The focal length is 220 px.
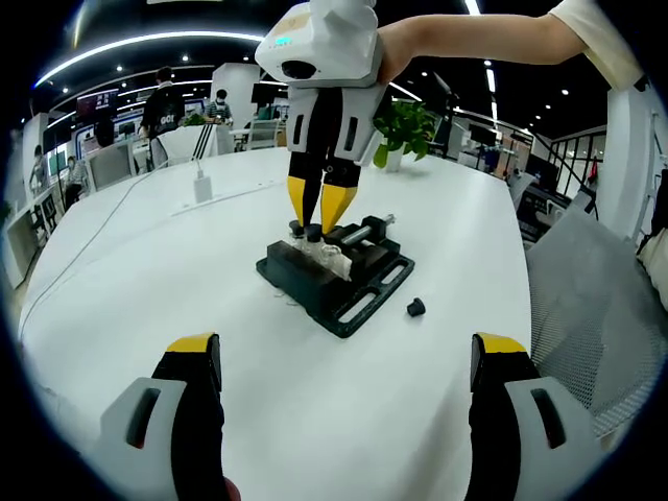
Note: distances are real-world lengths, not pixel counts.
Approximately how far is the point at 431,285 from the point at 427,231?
6.21 inches

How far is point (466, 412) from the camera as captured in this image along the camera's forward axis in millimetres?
113

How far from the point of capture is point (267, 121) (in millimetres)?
2852

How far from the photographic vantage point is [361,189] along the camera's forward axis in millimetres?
548

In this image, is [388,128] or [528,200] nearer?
[388,128]

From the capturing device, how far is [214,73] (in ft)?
11.705

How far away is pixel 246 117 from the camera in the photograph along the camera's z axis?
453.9cm

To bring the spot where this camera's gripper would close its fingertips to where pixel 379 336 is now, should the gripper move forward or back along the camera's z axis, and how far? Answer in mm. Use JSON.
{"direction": "forward", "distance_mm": 66}

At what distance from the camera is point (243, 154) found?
0.914 metres

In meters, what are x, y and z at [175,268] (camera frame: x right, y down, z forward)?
(-0.208, 0.031, 0.220)

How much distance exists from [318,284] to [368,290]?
2.96 inches

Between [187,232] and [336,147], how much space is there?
28.6 cm

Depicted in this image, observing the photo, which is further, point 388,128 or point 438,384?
point 388,128

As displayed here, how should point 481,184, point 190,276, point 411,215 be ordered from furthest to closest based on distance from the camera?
point 481,184
point 411,215
point 190,276

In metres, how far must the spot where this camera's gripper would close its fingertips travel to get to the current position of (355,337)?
0.068

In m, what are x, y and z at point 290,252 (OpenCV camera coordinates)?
(-0.048, 0.008, 0.205)

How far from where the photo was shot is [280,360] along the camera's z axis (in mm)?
151

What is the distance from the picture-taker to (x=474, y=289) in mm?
247

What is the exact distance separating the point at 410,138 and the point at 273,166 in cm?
48.9

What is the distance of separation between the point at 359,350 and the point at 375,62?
21.2 cm

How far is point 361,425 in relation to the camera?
0.366 feet

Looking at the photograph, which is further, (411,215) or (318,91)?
(411,215)

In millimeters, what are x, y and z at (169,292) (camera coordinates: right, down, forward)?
(-190, 54, 186)

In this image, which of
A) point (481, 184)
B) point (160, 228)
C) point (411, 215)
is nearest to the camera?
point (160, 228)

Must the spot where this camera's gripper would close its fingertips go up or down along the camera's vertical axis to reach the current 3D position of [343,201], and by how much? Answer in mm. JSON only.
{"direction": "up", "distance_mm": 91}

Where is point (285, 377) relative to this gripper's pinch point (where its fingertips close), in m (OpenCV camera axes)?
(-0.045, 0.041, 0.024)

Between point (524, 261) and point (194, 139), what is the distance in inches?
51.82
